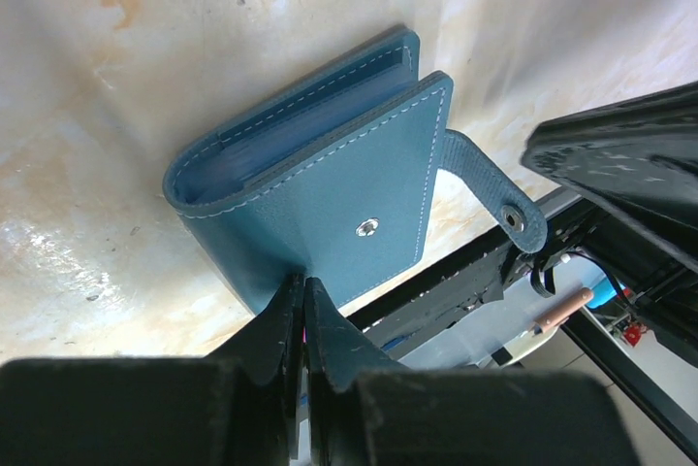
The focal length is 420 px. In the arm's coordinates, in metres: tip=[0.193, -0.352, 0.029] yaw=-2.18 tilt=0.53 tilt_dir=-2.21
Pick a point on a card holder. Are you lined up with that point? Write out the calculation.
Card holder: pixel (299, 188)
Going straight down, the gripper lands at: (279, 254)
Gap right in the image ≈ -0.003 m
Gap up in the image ≈ 0.055 m
Image right, in the arm's axes = (cos(yaw), sin(yaw)) = (cos(-2.18), sin(-2.18)) = (-0.572, -0.820)
Image up, in the arm's axes = (-sin(yaw), cos(yaw)) = (0.820, -0.572)
Move = gap right × image right + gap up × image up = -0.003 × (-0.572, -0.820) + 0.055 × (0.820, -0.572) = (0.047, -0.029) m
Target = tip + move = (0.193, -0.352) + (0.047, -0.029) = (0.240, -0.381) m
Length of the move = √(0.047² + (-0.029)²) = 0.055 m
Lined up (within 0.02 m)? 0.055 ≥ 0.02, so no
